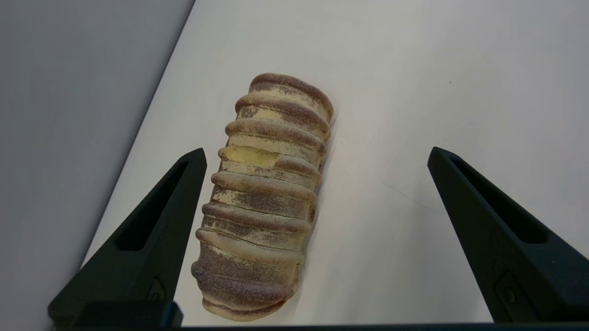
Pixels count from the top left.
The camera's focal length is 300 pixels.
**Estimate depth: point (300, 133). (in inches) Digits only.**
7

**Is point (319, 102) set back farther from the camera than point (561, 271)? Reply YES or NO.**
YES

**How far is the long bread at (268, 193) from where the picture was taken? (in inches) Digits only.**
6

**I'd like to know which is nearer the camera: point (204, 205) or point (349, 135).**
point (204, 205)

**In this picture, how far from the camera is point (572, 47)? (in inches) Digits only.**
7

